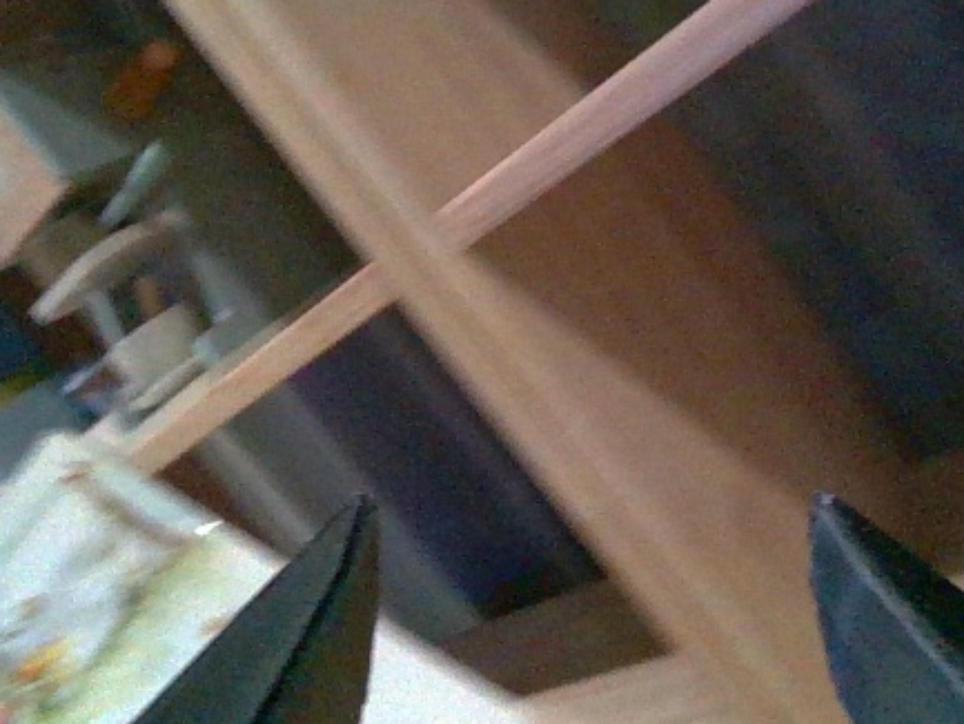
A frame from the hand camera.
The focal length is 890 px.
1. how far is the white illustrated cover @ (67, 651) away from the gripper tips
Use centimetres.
41.1 centimetres
